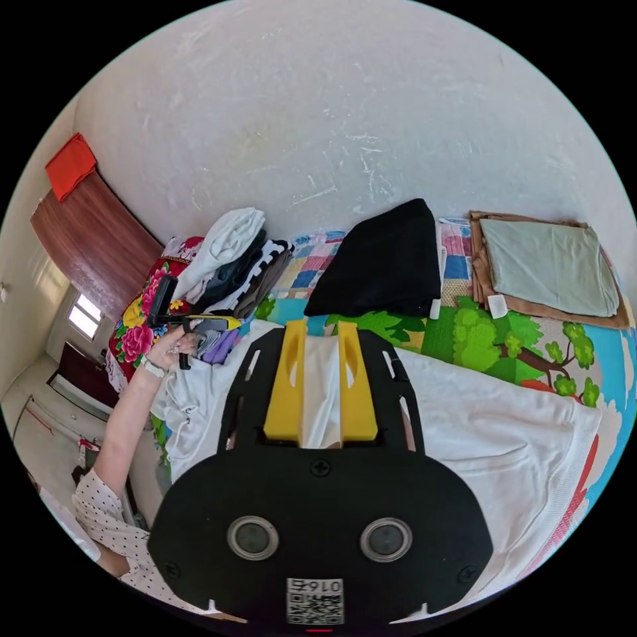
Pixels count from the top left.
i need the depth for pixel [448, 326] It's about 10.8 in away.
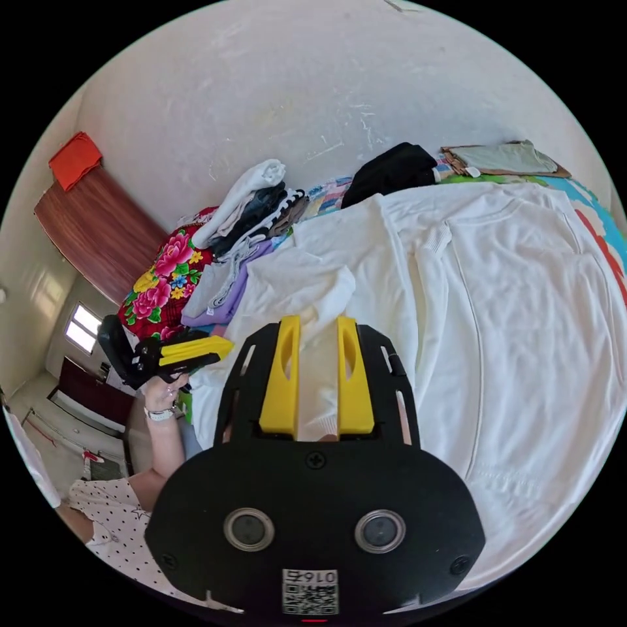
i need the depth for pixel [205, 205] It's about 37.9 in away.
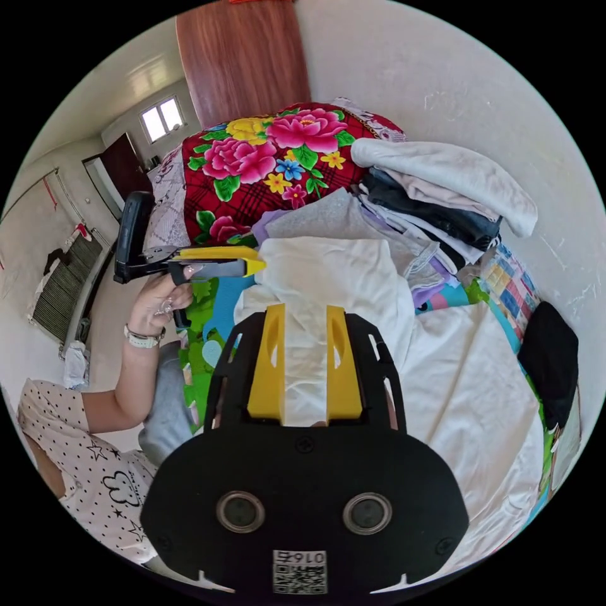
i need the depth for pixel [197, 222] It's about 15.5 in away.
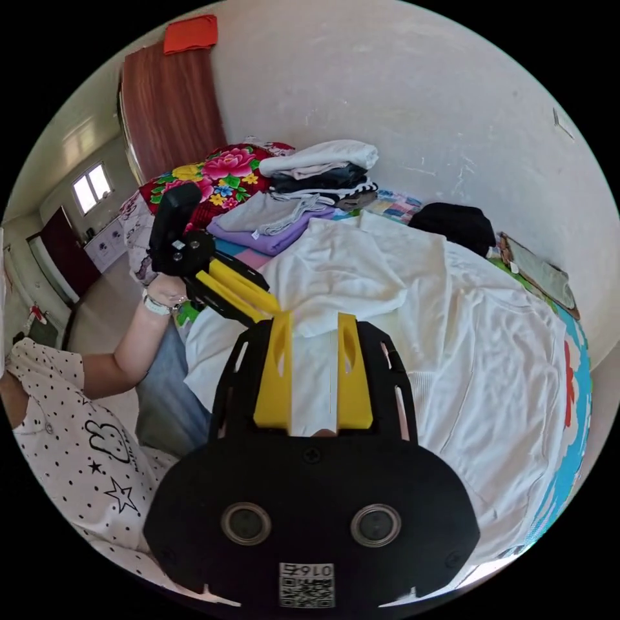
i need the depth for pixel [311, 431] It's about 7.8 in away.
